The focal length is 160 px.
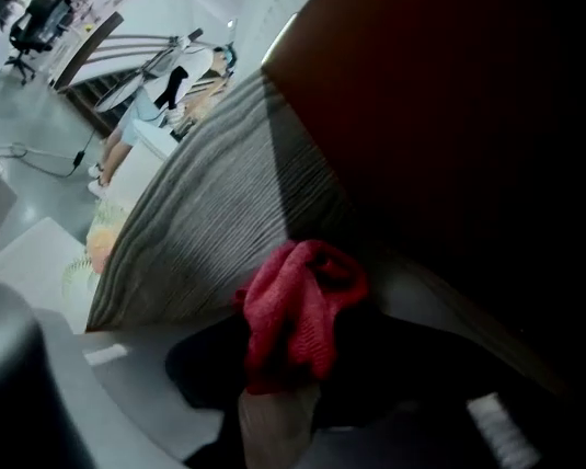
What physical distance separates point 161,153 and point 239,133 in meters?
0.911

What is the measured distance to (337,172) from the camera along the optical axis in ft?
0.285

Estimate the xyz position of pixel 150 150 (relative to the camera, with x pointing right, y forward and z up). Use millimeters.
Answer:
(-728, 616, 414)

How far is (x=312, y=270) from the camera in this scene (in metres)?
0.098

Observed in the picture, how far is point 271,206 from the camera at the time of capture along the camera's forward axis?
8.6cm

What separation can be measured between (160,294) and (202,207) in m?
0.064

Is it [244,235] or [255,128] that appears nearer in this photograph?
[255,128]

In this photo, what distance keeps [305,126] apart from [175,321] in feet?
0.482

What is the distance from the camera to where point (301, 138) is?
0.074 metres

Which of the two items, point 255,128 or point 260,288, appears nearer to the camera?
point 255,128

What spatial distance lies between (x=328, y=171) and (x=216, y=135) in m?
0.061

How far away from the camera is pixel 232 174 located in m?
0.070

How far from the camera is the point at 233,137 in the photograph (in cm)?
6.3

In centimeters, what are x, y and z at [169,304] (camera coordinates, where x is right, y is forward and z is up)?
(-7.9, 8.8, -4.6)

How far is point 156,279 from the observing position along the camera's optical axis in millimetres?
79

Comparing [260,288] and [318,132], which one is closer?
[318,132]

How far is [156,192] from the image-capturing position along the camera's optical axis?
60 millimetres

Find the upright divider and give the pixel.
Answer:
[202,226]

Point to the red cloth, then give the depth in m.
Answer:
(309, 296), 0.093 m
